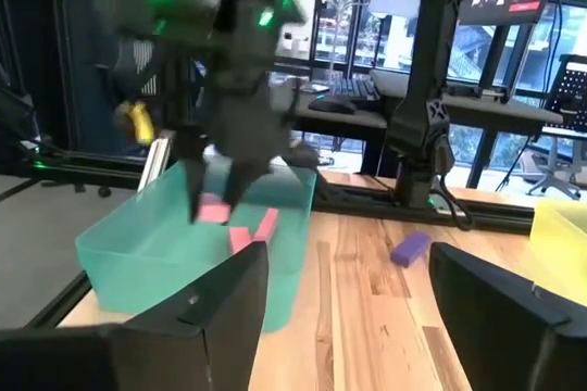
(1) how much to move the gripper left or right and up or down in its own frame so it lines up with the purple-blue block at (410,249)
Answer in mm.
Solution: It's 97mm to the right and 168mm down in the gripper's frame.
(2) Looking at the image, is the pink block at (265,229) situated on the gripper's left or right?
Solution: Left for the pink block at (265,229).
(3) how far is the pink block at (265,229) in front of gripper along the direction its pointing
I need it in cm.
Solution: 29.3cm.
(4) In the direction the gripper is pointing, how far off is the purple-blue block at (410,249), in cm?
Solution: I'd say 30.6cm.
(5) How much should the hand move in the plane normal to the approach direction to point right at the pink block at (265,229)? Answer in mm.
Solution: To center the pink block at (265,229) on the tool axis, the gripper moves 85mm to the left and 135mm down.
